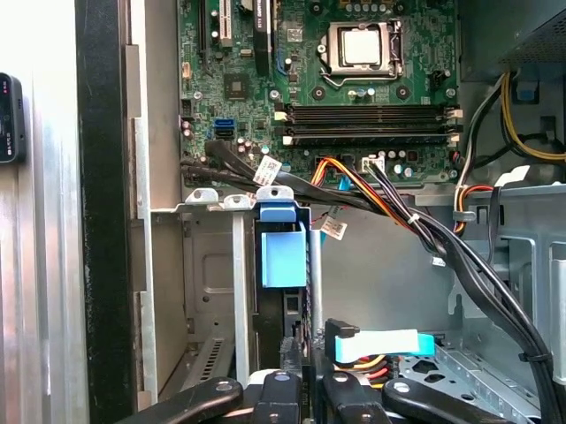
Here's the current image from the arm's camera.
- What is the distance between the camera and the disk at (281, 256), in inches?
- approximately 6.5 in
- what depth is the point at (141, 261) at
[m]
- approximately 0.152 m
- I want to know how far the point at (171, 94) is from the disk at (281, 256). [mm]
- approximately 180 mm
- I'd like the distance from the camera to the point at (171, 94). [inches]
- approximately 10.8 in
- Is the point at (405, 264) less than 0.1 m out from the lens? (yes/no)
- no
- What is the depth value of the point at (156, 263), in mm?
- approximately 233 mm
